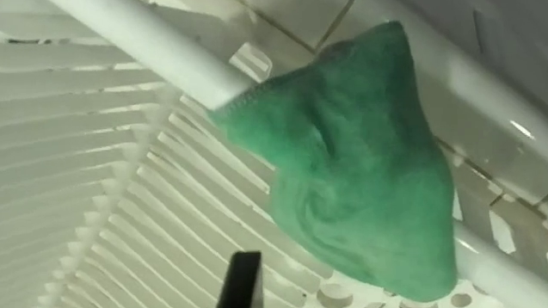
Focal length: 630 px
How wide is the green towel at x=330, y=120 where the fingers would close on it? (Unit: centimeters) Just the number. 7.1
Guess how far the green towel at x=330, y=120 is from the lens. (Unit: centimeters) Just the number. 22.8
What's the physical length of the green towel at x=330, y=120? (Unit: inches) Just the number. 4.1
